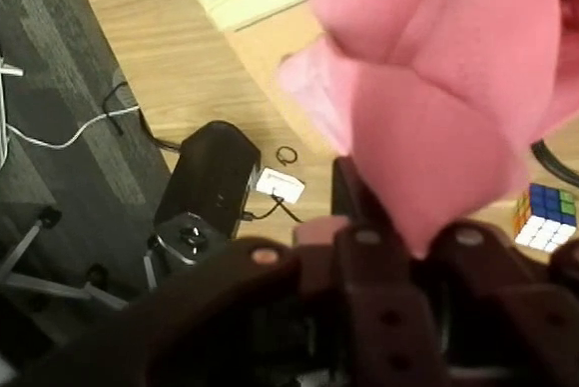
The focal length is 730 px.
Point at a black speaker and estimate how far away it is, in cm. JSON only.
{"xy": [210, 183], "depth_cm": 95.2}
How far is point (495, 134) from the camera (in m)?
0.14
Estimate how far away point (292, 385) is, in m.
0.12
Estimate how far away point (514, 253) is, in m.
0.12
